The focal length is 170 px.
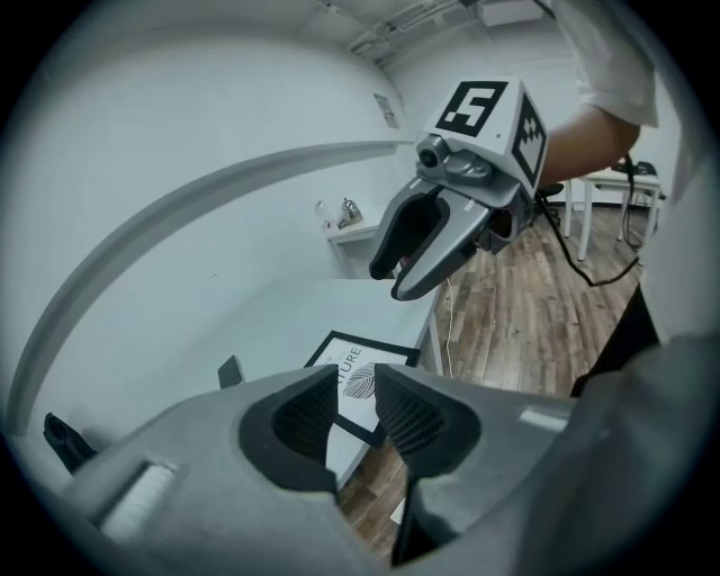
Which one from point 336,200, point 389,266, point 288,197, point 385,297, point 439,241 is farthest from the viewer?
point 336,200

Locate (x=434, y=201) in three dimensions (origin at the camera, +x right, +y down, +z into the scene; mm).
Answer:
(73, -82, 150)

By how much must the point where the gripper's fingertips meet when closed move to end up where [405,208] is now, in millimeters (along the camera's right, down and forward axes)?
(37, -130, 50)

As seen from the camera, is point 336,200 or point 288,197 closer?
point 288,197

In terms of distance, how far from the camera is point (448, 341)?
1.03 meters

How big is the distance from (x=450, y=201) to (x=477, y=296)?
1403 mm

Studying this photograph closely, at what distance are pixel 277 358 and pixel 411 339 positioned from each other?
326mm

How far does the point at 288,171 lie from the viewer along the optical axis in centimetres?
110.3

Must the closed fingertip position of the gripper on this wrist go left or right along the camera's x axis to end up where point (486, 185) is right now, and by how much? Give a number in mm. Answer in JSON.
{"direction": "right", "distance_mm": 82}

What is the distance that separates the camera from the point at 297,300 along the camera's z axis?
1.979 ft

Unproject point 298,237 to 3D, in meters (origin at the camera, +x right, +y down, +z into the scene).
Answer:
(-0.472, -0.356, 1.226)

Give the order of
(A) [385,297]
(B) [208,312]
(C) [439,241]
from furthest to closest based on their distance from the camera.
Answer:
(B) [208,312] → (A) [385,297] → (C) [439,241]

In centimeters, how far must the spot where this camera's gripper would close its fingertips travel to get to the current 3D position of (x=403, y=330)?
21.9

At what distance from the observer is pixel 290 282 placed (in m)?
0.81

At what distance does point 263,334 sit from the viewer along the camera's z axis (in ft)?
1.64

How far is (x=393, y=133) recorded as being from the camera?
1.88 meters

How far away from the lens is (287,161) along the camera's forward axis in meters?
1.08

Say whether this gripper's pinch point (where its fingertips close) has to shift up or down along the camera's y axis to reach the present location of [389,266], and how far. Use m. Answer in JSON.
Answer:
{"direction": "up", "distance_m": 0.073}

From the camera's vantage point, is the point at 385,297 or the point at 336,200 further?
the point at 336,200

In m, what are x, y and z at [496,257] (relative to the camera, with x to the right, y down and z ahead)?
(1.382, -0.280, 1.442)

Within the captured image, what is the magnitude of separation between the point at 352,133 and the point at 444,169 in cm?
188.1

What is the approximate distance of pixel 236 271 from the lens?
36.22 inches

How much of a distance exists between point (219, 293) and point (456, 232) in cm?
118.1

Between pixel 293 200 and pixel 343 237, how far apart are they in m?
0.49

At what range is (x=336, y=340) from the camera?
1.148 feet

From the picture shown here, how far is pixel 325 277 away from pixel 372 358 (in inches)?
47.67

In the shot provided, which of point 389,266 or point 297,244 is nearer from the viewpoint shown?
point 389,266
